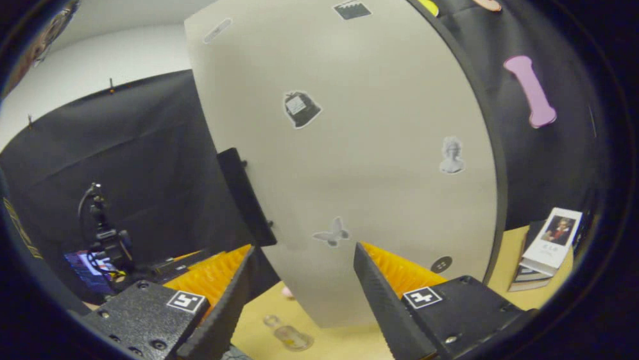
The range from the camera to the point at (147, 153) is 698 millimeters.
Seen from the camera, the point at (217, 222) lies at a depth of 808 millimeters.
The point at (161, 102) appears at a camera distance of 730 millimeters.
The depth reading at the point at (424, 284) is 85 millimeters.
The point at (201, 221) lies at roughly 803 millimeters from the camera.
